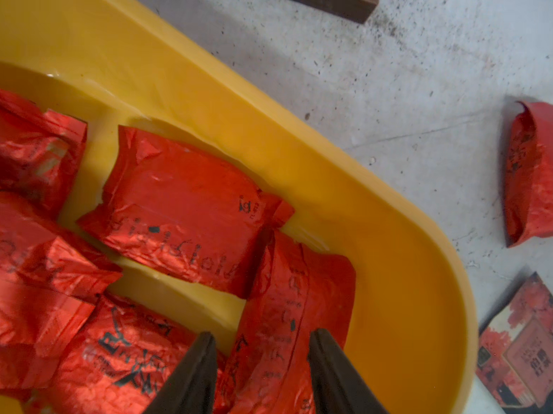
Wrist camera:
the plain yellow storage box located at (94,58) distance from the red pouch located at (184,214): 74 mm
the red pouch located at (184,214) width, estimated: 77 mm
